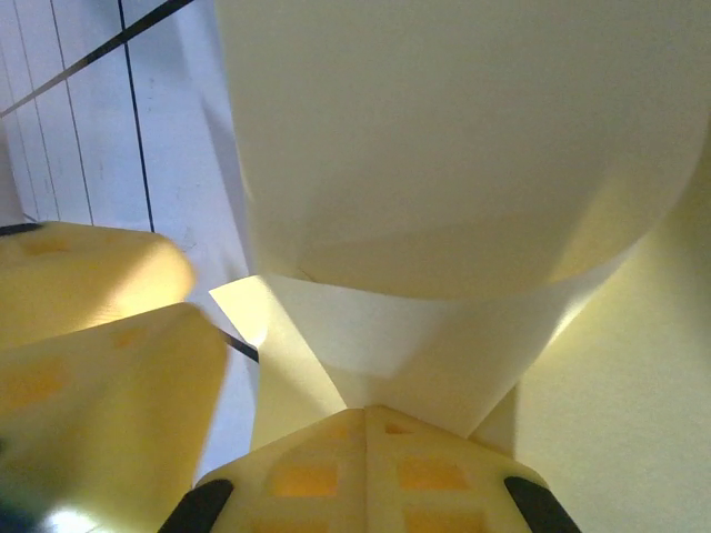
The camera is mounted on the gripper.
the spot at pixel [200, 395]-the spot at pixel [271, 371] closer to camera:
The spot at pixel [200, 395]
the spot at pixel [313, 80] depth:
8.8 centimeters
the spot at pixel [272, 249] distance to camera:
11.2 centimeters
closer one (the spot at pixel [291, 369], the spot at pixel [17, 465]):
The spot at pixel [17, 465]
